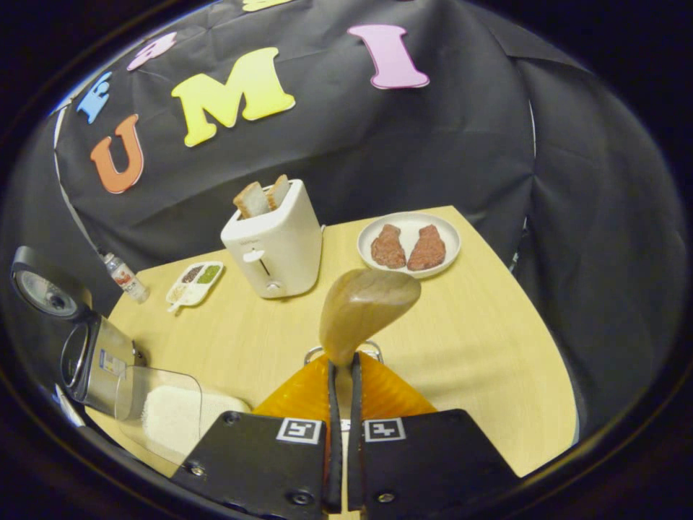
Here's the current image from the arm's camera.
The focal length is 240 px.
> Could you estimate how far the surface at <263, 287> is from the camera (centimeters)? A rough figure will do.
Around 40 cm
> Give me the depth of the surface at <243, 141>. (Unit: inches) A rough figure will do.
Around 21 in
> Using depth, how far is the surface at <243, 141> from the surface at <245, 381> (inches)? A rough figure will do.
Around 26 in
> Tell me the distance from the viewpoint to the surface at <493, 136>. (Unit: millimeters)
Around 515 mm
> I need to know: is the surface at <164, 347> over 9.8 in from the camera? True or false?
True
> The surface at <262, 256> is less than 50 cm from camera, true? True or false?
True
